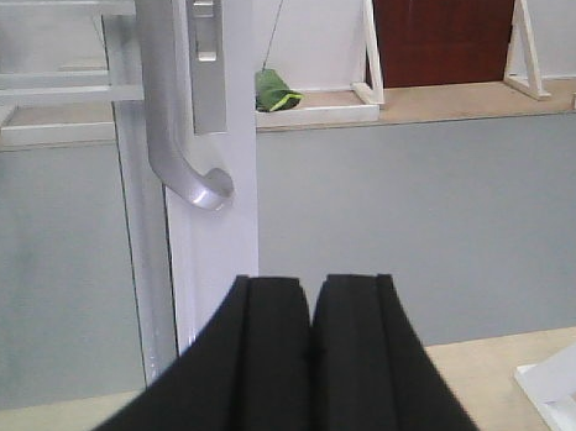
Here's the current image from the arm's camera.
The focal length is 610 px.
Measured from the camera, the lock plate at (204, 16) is 0.46m away.
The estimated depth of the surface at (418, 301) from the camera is 1.70m.
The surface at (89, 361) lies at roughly 1.46m from the camera.
